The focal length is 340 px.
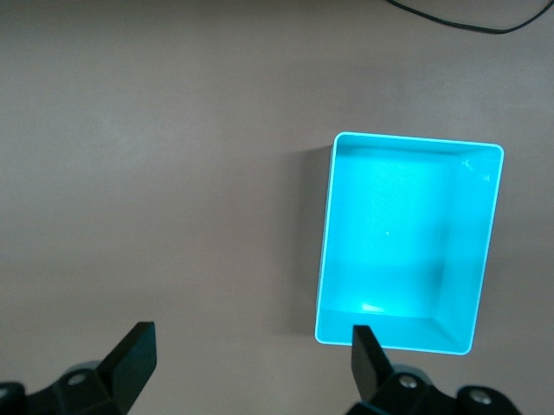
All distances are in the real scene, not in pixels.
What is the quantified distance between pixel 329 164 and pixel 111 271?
440 mm

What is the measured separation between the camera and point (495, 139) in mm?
562

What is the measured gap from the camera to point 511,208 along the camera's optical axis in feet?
1.892

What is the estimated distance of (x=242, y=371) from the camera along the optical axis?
631 millimetres

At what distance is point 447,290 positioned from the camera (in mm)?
576

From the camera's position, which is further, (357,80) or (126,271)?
(126,271)

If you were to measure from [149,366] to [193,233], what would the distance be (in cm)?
46.6

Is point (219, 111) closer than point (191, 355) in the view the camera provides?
Yes

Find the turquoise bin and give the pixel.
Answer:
(327,233)

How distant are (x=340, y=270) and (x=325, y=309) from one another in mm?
78

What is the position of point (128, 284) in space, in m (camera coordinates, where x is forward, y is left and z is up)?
(0.615, 0.277, -0.139)

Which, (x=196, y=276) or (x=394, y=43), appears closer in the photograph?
(x=394, y=43)

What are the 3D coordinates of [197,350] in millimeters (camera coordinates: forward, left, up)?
(628, 153, -268)

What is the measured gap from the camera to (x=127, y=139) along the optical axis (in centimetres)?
57.9

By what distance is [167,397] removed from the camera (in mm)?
643

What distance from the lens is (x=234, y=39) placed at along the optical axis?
1.811 feet

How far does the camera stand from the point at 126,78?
22.25 inches

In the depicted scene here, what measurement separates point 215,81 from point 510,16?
0.489m
